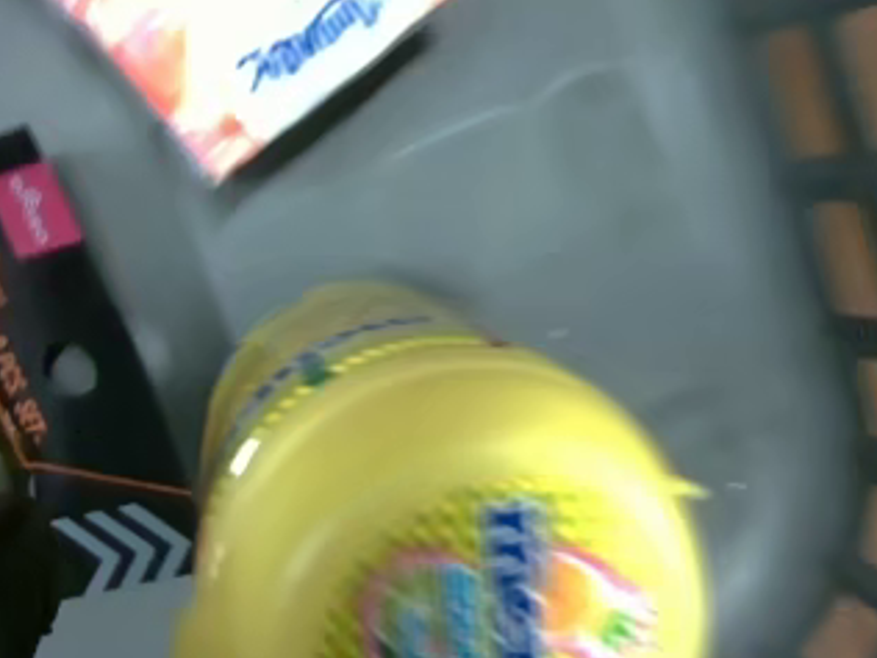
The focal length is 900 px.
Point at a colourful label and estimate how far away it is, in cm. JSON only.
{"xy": [492, 617], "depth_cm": 8.7}
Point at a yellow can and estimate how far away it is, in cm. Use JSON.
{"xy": [450, 570], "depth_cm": 8.6}
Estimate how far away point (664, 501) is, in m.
0.096
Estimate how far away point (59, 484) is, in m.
0.154
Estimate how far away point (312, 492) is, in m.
0.087
